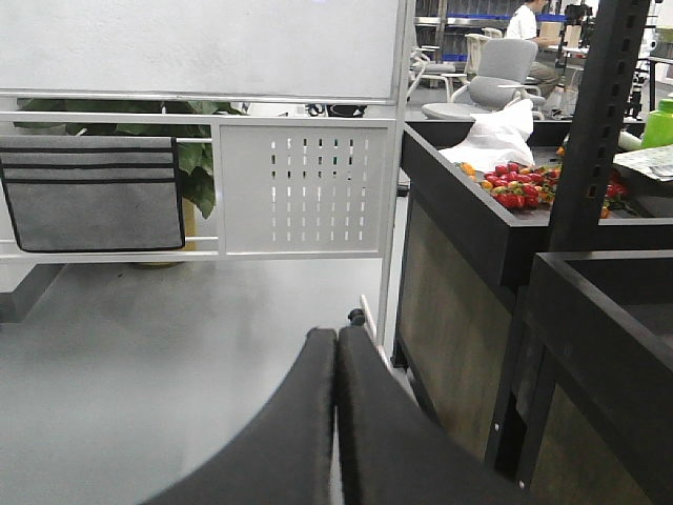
Prompt: Let me know the depth of point column 630, row 477.
Response: 56.9 centimetres

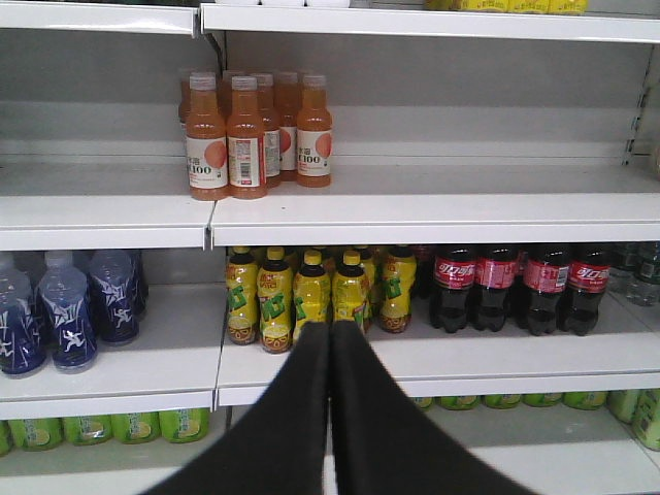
Prompt: Let me know the depth of point column 149, row 160.
Response: 104.4 centimetres

